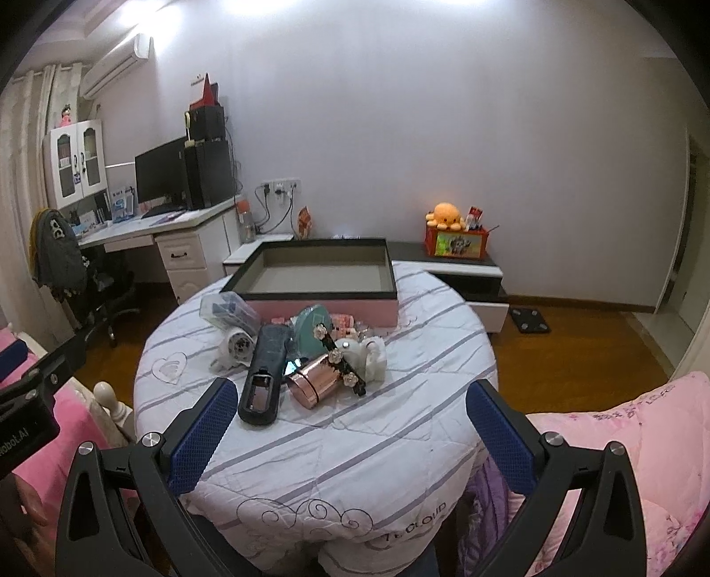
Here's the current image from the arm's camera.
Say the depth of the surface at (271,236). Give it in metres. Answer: 1.616
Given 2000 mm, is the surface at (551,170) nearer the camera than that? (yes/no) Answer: Yes
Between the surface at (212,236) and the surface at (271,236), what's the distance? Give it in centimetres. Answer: 43.4
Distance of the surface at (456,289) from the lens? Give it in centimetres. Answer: 131.4
